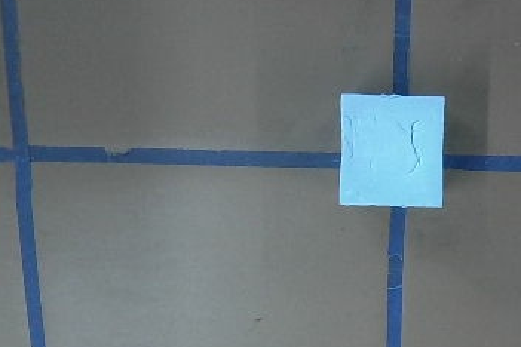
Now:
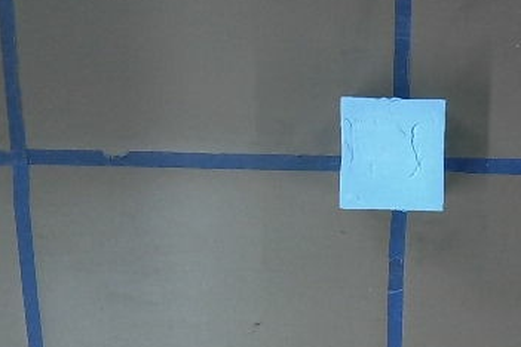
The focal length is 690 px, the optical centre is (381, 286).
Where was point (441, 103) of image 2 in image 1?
[440, 100]
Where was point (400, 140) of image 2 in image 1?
[399, 136]
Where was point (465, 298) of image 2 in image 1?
[464, 295]
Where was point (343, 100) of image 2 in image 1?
[343, 97]
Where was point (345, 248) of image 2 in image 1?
[344, 244]
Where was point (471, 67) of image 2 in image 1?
[470, 65]
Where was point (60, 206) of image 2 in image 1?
[62, 203]
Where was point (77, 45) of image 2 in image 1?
[80, 42]
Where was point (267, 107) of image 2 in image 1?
[268, 104]
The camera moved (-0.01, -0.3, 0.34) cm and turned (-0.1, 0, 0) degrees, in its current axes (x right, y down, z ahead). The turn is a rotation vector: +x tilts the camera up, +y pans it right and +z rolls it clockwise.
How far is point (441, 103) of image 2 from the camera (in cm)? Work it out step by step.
Match in image 1: (440, 100)
Lens distortion: small
With the camera's turn undone = (440, 100) rotated by (0.1, 0, 0) degrees = (440, 99)
Shift in y = 99 - 103 = -4 px, too small to triangulate
Depth ≈ 37.8 cm
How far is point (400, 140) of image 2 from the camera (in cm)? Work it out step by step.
Match in image 1: (399, 136)
Lens distortion: small
With the camera's turn undone = (399, 136) rotated by (0.1, 0, 0) degrees = (399, 135)
Shift in y = 135 - 140 = -5 px, too small to triangulate
Depth ≈ 38.2 cm
